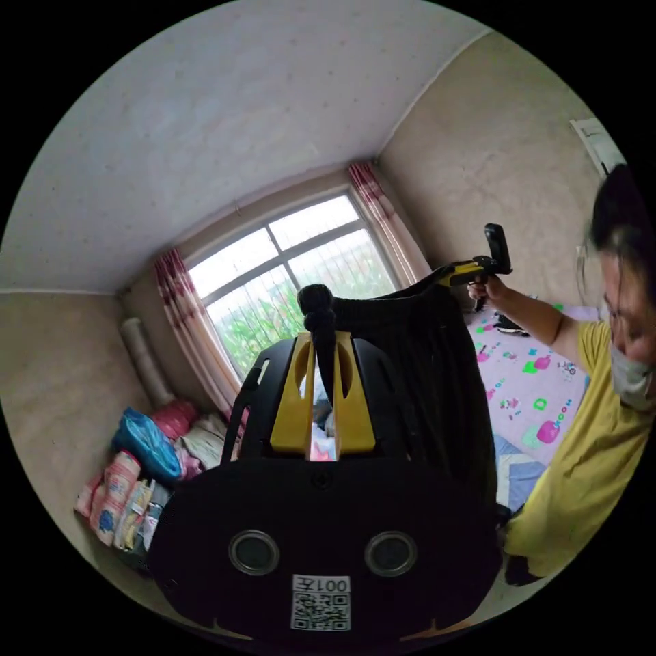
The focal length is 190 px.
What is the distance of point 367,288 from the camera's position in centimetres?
188.3

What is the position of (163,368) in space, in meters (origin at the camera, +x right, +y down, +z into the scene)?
(-1.477, 0.313, 1.296)

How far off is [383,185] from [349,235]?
69.8 cm

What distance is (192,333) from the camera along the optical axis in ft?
4.146

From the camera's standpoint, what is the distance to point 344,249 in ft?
5.851

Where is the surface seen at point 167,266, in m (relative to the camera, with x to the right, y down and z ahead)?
(-1.344, -0.545, 1.178)

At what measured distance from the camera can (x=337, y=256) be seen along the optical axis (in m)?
1.772

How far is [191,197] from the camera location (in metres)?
0.929

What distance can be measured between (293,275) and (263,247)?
374mm

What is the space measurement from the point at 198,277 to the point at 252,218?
2.336 ft

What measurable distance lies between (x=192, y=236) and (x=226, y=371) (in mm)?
1226

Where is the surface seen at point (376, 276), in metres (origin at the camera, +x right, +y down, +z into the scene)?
(0.475, -0.584, 1.893)

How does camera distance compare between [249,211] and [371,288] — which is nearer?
[249,211]

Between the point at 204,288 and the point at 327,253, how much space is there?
118.4cm

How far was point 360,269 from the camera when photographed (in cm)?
184.4

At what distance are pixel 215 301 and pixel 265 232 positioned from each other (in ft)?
2.507

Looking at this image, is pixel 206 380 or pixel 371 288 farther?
pixel 371 288

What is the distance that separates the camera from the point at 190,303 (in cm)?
125.3

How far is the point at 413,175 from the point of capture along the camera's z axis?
4.363ft

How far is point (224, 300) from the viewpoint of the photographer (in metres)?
1.551
